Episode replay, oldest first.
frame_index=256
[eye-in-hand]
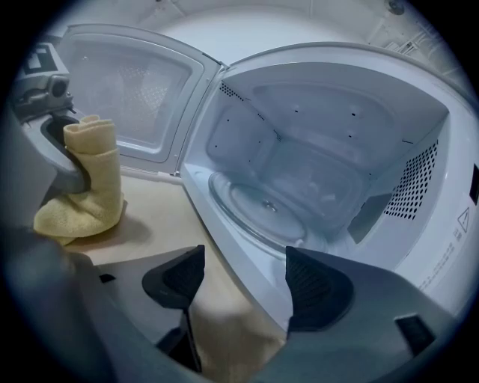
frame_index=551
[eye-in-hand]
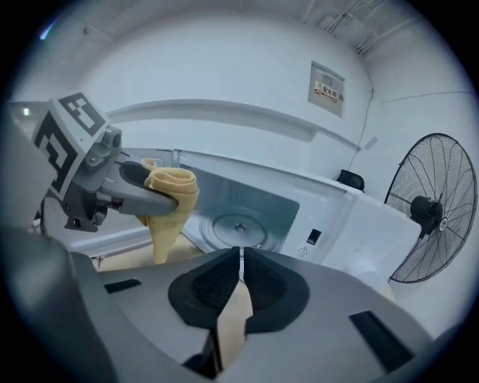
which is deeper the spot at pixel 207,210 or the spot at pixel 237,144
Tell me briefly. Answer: Probably the spot at pixel 237,144.
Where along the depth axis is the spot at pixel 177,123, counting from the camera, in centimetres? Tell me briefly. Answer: About 98.1 cm from the camera.
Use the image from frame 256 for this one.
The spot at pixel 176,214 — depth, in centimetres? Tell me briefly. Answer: Roughly 15.9 cm from the viewpoint.
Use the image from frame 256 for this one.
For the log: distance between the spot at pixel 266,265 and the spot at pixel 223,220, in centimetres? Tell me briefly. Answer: About 6.2 cm apart.
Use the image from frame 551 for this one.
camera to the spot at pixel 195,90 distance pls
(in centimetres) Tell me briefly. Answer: Roughly 77.6 cm.
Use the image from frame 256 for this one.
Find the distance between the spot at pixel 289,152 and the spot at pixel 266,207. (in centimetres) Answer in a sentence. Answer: It's about 22.8 cm.
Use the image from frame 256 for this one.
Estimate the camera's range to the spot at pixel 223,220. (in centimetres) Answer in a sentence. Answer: The camera is 12.0 cm from the spot at pixel 223,220.
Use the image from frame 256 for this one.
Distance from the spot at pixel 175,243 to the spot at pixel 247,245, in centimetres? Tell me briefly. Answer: Somewhere around 8.7 cm.
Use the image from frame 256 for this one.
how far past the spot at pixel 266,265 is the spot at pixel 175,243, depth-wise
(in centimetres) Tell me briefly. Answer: 2.9 cm, approximately.
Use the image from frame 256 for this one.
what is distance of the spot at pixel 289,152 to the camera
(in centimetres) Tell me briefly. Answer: Looks like 33.7 cm.
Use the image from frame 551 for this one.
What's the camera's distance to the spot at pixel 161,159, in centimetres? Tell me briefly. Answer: About 22.8 cm from the camera.
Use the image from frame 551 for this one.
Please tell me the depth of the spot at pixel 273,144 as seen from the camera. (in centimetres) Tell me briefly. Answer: Around 106.4 cm.
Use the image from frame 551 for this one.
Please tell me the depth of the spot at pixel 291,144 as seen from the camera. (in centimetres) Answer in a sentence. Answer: I'd say 105.0 cm.
